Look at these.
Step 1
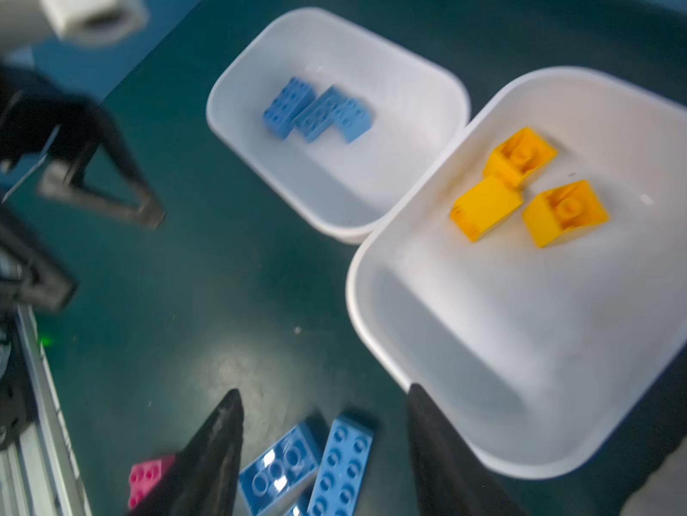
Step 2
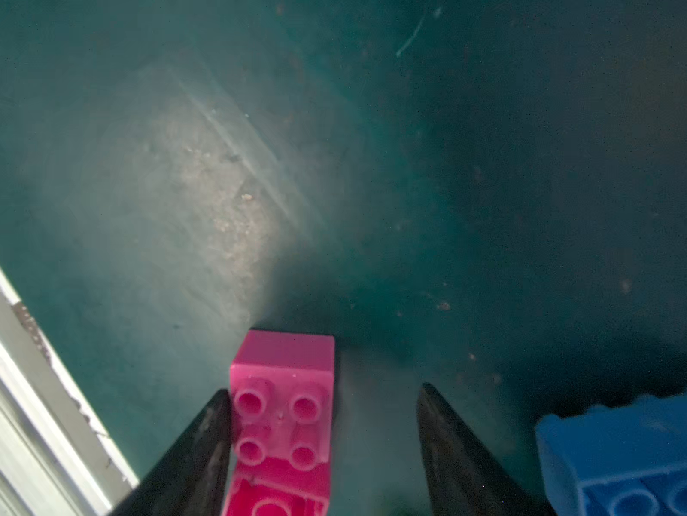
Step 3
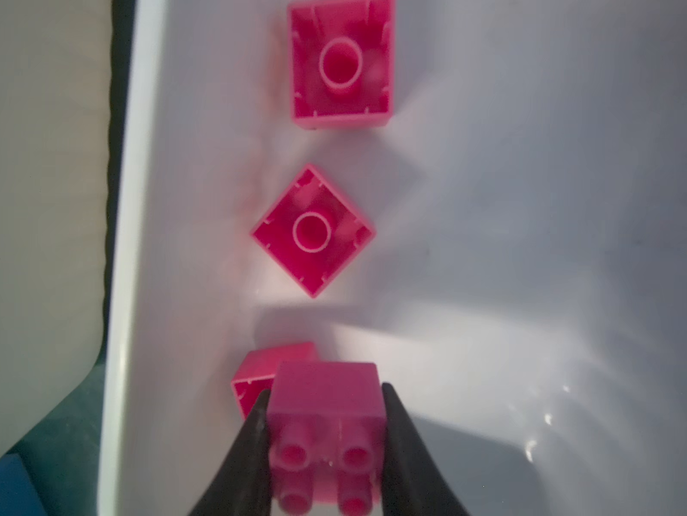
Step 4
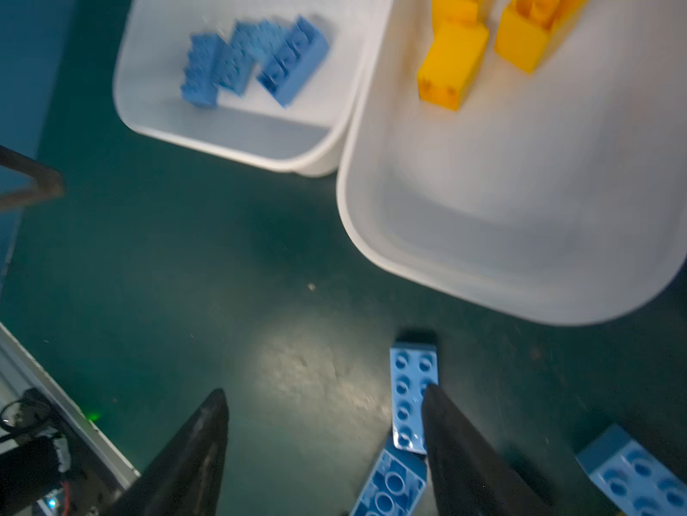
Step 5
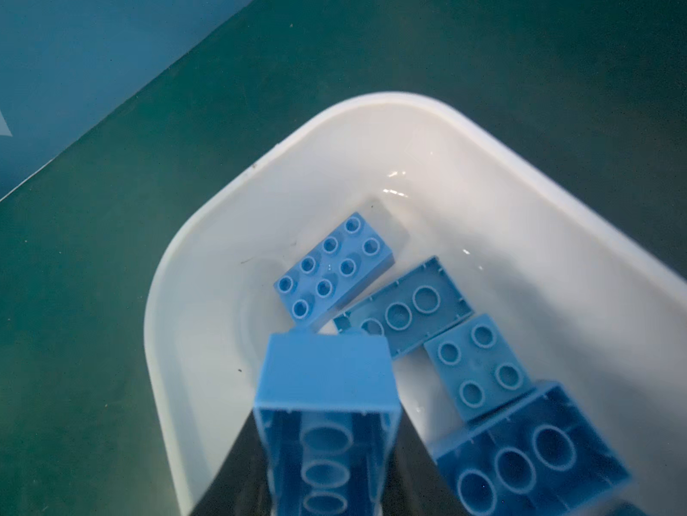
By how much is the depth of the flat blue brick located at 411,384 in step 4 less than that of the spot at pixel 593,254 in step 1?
3.9 cm

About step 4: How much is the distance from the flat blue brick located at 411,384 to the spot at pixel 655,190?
about 16.0 cm

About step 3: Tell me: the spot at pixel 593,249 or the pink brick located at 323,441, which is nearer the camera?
the pink brick located at 323,441

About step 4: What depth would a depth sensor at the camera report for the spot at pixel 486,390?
about 21.5 cm

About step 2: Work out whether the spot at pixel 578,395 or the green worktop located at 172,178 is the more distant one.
the spot at pixel 578,395

